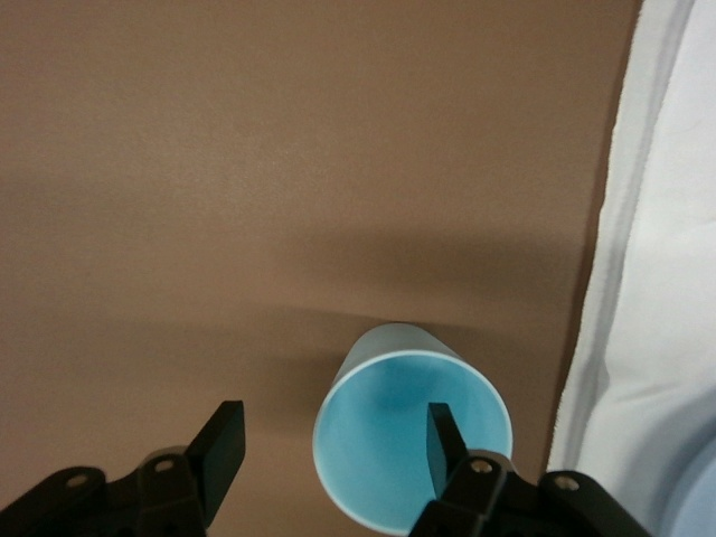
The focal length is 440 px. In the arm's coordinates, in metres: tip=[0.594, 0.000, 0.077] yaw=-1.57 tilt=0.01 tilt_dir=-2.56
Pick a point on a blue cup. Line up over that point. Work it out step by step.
Blue cup: pixel (371, 424)
Where the gripper would land: (337, 414)
Offset right in the picture ≈ 0.016 m
Offset up in the picture ≈ -0.025 m
Picture right, in the arm's axes = (cos(yaw), sin(yaw)) = (cos(-1.57), sin(-1.57)) = (0.001, -1.000)
Picture up, in the arm's axes = (-sin(yaw), cos(yaw)) = (1.000, 0.001)
Move = offset right · picture right + offset up · picture up = 0.016 · (0.001, -1.000) + (-0.025) · (1.000, 0.001) = (-0.025, -0.016) m
New position = tip + move = (0.594, 0.000) + (-0.025, -0.016) = (0.569, -0.016) m
Distance to move = √((-0.025)² + (-0.016)²) = 0.030 m
Lined up before the move (within 0.02 m)? 0.030 ≥ 0.02, so no
